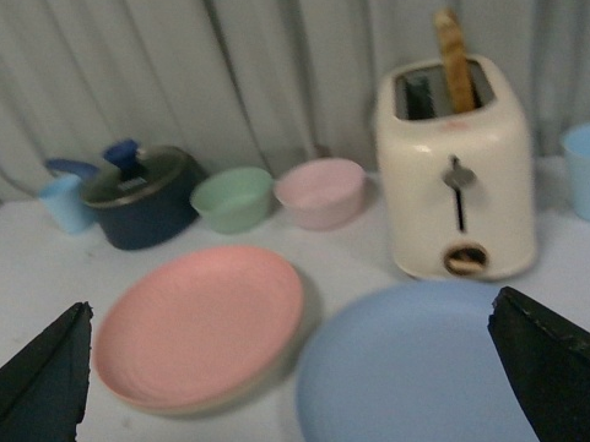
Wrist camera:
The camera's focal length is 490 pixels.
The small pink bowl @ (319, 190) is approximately 0.12 meters in width.
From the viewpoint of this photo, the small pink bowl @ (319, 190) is 0.68 meters away.
